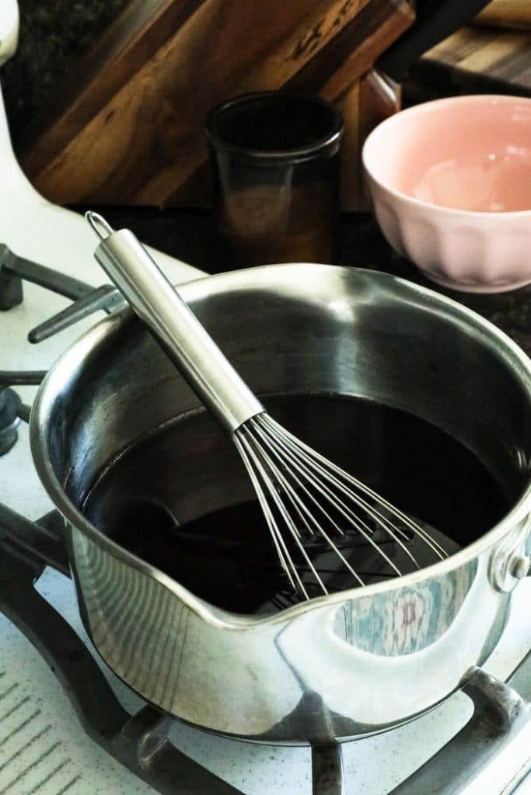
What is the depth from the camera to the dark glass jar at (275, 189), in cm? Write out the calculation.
Opposite edges: (275, 91), (275, 263)
Physical size across the view: about 10.3 cm
Size in pixels = 263 - 91 = 172 px
Focal length: about 950 px
Depth = focal length * physical size / size in pixels = 950 * 10.3 / 172 = 56.9 cm
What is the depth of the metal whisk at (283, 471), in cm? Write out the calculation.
Opposite edges: (88, 211), (435, 559)
Physical size across the view: about 19.2 cm
Size in pixels = sqrt((435 - 88)^2 + (559 - 211)^2) = 491 px
Depth = focal length * physical size / size in pixels = 950 * 19.2 / 491 = 37.1 cm
